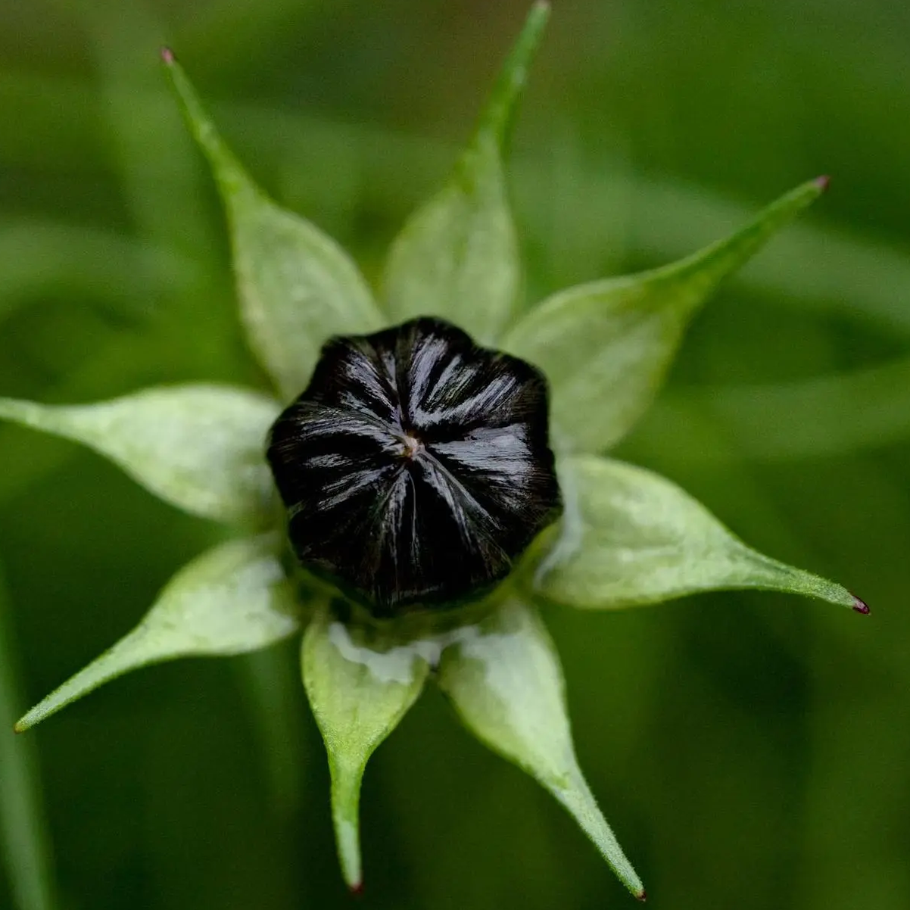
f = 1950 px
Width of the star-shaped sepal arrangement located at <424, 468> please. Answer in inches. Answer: It's about 1.1 inches across.
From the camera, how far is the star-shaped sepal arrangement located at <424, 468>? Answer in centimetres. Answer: Looks like 5.3 centimetres.
